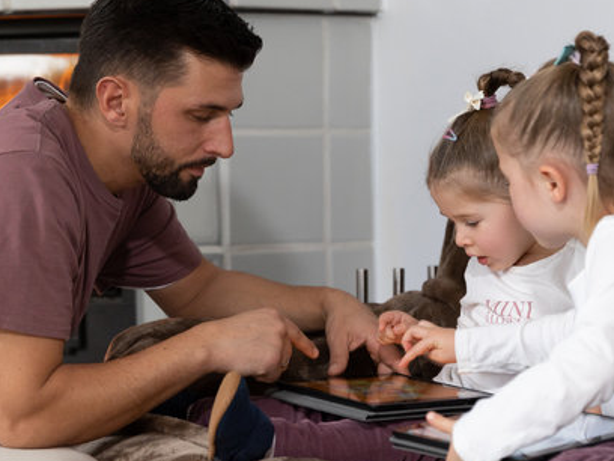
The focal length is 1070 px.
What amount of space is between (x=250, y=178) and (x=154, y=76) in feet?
3.72

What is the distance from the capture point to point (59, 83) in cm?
270

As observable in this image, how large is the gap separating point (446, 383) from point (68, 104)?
2.29 ft

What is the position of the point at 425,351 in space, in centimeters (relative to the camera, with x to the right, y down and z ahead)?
(17, 17, 150)

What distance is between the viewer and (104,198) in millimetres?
1545

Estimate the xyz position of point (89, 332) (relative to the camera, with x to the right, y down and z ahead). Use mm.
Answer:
(-545, 255, 2731)

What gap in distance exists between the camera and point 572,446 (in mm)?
1091

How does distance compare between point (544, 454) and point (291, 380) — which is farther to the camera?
point (291, 380)

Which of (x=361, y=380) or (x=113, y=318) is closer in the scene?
(x=361, y=380)

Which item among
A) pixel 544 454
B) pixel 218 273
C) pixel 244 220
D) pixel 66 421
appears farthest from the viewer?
pixel 244 220

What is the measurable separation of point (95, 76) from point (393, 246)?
52.2 inches

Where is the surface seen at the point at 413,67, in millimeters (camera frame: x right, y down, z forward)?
(260, -400, 2615)

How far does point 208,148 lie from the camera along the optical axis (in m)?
1.62

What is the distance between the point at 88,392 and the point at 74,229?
0.21m

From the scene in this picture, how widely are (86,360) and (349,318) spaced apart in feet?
3.88

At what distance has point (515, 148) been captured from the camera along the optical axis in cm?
125

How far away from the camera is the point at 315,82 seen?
2.69 m

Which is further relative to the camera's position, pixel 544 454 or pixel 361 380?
pixel 361 380

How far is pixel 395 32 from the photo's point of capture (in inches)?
106

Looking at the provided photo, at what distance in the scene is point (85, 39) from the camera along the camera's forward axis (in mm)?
1597

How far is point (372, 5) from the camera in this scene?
8.81ft

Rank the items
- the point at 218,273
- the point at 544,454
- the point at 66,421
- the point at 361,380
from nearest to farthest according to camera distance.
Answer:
the point at 544,454 → the point at 66,421 → the point at 361,380 → the point at 218,273

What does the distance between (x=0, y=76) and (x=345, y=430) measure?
5.56 ft
